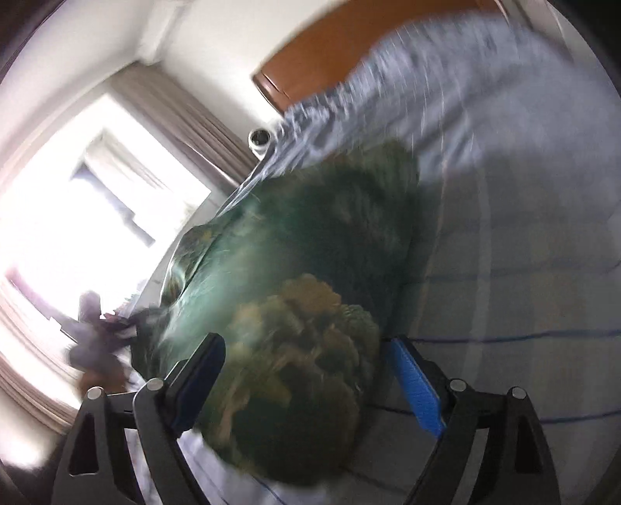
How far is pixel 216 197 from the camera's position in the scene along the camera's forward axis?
212.7 cm

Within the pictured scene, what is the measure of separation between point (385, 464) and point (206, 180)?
2.407 meters

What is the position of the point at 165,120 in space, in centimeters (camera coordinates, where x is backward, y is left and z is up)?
(-161.5, 130.6, 136.2)

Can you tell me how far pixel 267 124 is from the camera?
1.895 m

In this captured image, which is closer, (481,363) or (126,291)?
(481,363)

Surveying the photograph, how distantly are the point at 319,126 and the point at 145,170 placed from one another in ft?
6.655

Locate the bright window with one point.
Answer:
[78,233]

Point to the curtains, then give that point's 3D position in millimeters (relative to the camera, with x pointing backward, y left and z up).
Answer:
[194, 128], at (-1806, 1059, 1312)

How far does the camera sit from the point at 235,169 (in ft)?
6.857

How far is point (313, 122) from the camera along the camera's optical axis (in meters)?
1.064

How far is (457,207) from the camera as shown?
0.609 ft

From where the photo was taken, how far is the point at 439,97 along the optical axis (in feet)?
1.324

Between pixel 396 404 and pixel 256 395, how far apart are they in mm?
88

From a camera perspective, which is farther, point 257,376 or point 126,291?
point 126,291

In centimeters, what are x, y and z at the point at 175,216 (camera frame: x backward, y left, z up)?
(-230.1, 143.5, 55.2)

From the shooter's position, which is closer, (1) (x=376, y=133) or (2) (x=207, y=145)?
(1) (x=376, y=133)

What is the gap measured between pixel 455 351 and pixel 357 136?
56.9cm

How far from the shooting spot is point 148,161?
6.309 ft

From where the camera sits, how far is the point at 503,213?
14.2cm

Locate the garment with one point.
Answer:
(303, 311)
